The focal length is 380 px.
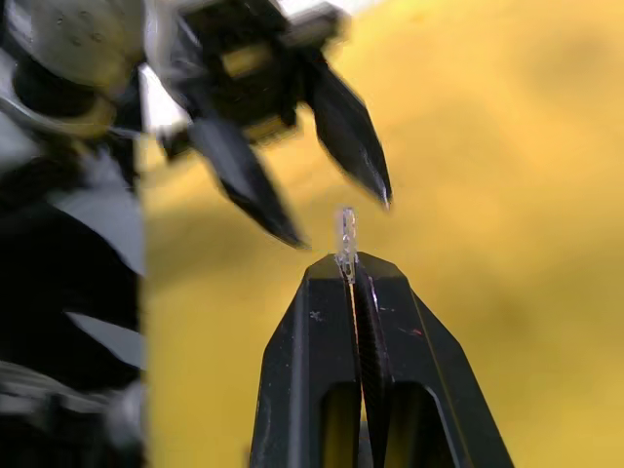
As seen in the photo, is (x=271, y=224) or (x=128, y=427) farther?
(x=128, y=427)

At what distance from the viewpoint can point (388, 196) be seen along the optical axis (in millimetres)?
126

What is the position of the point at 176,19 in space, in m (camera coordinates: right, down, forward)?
(-0.049, -0.079, 0.138)

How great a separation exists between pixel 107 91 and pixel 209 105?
0.134 metres

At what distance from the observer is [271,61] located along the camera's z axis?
148 millimetres

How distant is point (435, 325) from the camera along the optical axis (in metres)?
0.068

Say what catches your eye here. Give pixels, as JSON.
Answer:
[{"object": "small fuse", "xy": [344, 231]}]

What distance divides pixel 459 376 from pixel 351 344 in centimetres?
1.8

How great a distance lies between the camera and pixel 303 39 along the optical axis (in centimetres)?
14.6

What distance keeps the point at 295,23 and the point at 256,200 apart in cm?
7.5

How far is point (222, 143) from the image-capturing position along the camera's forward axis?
134mm

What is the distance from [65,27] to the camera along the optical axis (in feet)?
0.617

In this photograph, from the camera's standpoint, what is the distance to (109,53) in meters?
0.203

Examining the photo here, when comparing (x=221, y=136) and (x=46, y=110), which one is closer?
(x=221, y=136)

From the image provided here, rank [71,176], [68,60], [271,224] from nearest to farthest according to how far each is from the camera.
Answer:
1. [271,224]
2. [68,60]
3. [71,176]

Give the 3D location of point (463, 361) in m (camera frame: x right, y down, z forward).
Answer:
(0.026, 0.021, 0.063)

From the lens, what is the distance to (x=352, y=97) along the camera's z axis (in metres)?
0.153

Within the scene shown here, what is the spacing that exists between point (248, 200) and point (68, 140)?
0.686 ft
